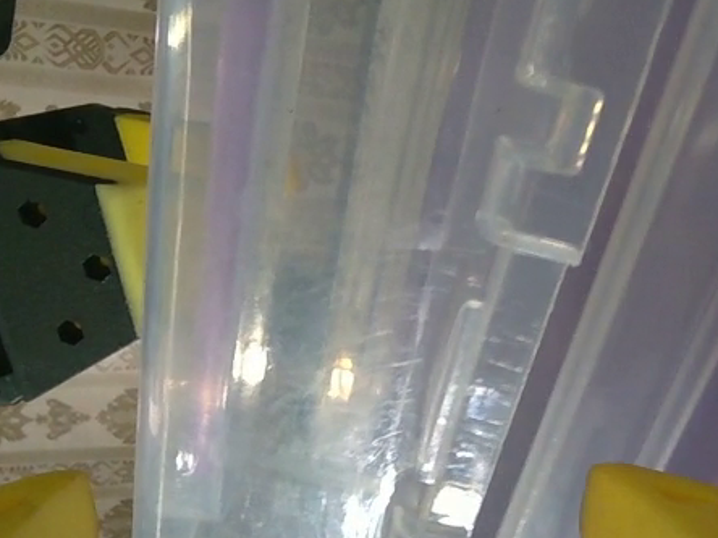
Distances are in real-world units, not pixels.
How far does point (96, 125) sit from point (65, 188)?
0.103 m

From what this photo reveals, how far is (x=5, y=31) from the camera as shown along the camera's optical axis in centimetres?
18.2

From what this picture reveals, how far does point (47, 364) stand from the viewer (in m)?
0.134

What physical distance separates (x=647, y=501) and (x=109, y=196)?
10.9 cm

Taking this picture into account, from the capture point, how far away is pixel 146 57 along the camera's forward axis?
1.639 feet

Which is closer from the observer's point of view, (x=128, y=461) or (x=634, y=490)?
(x=634, y=490)

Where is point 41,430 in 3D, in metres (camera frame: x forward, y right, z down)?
(0.607, -0.312, 0.159)

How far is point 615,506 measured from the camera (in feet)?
0.282

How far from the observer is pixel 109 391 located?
0.611 m

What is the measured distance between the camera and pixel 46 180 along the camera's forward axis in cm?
12.6

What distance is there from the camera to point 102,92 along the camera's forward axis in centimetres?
49.9

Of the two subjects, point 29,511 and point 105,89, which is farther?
point 105,89

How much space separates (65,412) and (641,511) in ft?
2.059

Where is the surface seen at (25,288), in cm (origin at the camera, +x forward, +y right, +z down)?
(13.0, -7.0, 0.4)

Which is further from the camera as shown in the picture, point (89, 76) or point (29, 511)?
point (89, 76)

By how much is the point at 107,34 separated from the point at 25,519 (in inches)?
19.23

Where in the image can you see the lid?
(342, 273)

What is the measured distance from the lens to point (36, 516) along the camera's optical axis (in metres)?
0.076
